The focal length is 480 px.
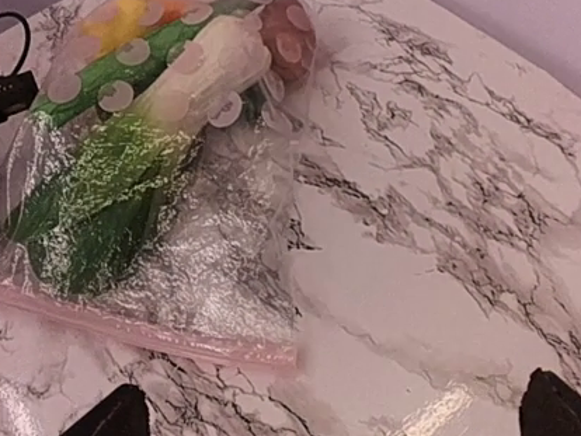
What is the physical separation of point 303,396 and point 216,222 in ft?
0.451

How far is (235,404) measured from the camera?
0.893 ft

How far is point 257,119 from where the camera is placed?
1.216 feet

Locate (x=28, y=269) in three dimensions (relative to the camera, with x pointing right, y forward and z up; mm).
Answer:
(-176, 293, -38)

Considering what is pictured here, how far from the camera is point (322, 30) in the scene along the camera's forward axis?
454 mm

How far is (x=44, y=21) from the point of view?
53.8 centimetres

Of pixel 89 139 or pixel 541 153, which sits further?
pixel 541 153

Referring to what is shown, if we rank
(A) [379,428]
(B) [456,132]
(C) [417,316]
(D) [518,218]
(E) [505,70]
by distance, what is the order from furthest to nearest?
1. (E) [505,70]
2. (B) [456,132]
3. (D) [518,218]
4. (C) [417,316]
5. (A) [379,428]

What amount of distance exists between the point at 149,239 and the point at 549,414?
0.295 metres

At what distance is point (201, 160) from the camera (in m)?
0.376

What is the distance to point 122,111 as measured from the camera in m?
0.319

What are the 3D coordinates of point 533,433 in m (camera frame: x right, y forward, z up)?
(0.049, 0.085, -0.046)

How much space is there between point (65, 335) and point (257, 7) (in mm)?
286

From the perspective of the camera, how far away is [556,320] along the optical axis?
0.273 metres

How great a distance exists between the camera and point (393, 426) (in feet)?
0.835

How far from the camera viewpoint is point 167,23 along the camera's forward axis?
1.153ft

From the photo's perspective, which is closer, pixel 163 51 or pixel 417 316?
pixel 417 316

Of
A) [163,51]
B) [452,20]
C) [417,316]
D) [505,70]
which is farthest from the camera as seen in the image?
[452,20]

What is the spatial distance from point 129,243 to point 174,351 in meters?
0.076

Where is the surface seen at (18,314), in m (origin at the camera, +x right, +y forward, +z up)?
(-0.200, 0.316, -0.075)

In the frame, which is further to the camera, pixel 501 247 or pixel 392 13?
pixel 392 13

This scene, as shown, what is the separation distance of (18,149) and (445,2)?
43.9 centimetres

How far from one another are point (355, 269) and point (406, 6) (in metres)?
0.309
